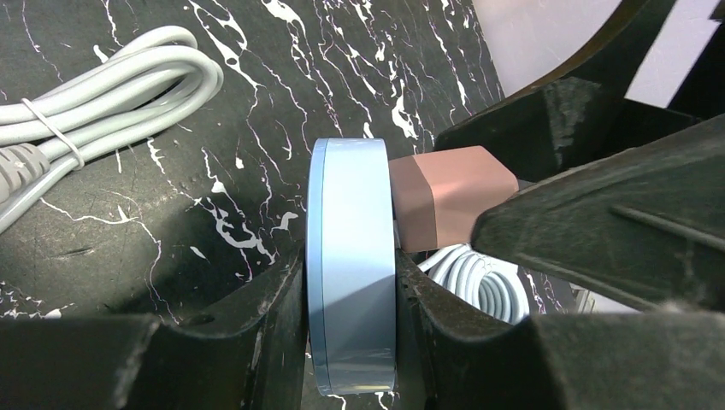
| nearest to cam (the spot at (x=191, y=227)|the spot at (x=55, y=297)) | The spot at (x=55, y=297) |
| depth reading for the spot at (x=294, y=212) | 25.2 cm |
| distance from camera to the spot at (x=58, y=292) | 16.2 cm |
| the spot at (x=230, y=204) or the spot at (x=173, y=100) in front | The spot at (x=173, y=100) |
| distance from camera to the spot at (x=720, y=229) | 9.1 cm |
